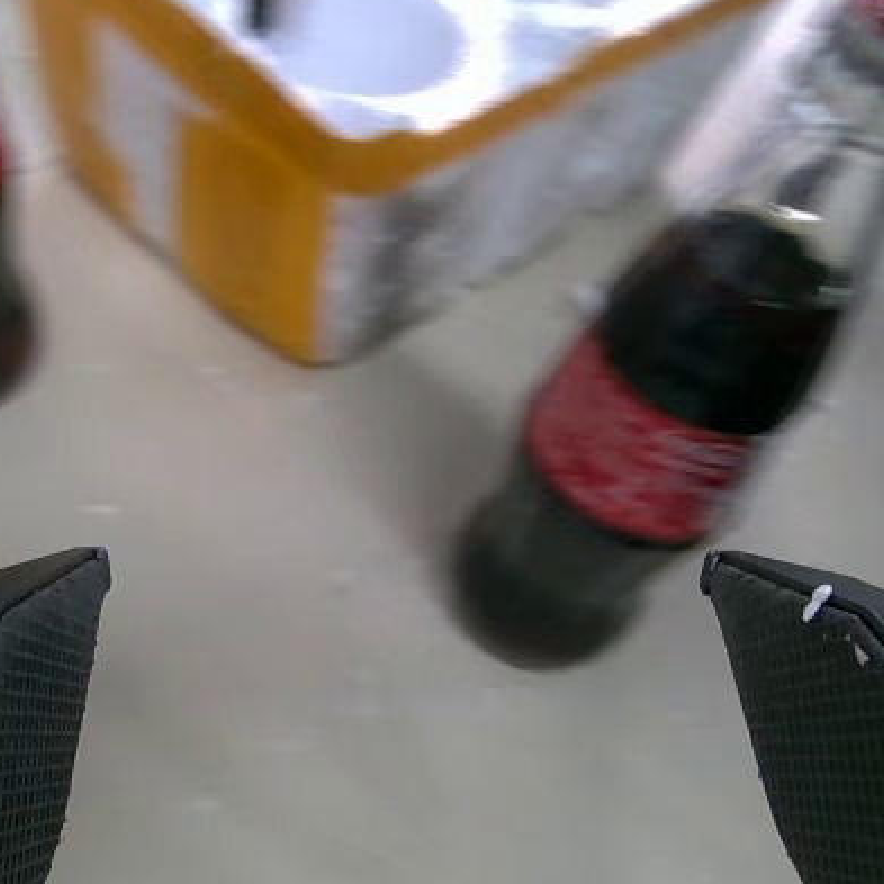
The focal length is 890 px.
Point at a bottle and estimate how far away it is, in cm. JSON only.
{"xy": [702, 352], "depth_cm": 17.1}
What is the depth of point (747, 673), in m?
0.093
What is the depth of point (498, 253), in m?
0.321
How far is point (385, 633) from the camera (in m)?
0.244
